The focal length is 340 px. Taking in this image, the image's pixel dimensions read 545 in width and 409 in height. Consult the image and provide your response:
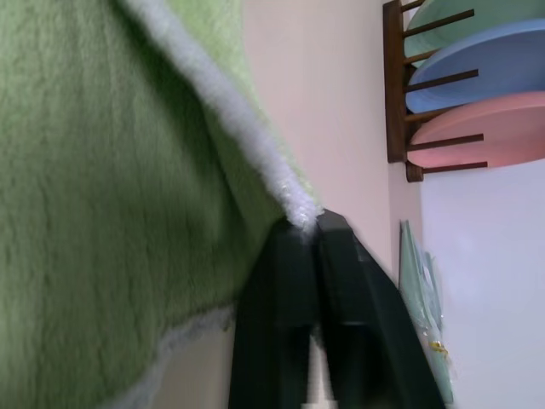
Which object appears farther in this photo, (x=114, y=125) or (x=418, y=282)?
(x=418, y=282)

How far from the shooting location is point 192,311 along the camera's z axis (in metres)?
0.085

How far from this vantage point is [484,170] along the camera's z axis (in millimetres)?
488

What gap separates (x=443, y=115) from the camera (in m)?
0.378

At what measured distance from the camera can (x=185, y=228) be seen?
0.089 m

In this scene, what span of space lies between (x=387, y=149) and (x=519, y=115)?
5.50 inches

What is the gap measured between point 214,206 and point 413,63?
15.83 inches

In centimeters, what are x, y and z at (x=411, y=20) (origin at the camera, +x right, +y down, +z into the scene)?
(18.0, -22.8, 41.5)

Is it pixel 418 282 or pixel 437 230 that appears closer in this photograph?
pixel 418 282

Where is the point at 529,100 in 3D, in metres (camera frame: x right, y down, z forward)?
(0.269, -0.107, 0.342)

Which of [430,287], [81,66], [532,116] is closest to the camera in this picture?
[81,66]

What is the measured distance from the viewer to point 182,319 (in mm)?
82

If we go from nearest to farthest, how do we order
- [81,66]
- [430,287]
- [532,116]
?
[81,66] → [532,116] → [430,287]

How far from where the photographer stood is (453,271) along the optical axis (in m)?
0.507

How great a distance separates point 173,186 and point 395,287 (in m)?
0.059

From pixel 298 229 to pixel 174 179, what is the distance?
36mm

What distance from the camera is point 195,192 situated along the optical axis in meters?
0.093

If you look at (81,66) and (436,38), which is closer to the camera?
(81,66)

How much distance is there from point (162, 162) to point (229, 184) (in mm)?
21

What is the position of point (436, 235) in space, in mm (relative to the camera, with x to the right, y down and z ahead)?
(265, 50, 524)

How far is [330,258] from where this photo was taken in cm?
6.9

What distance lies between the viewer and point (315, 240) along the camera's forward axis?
3.01 inches

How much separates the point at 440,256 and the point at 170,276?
1.739 feet
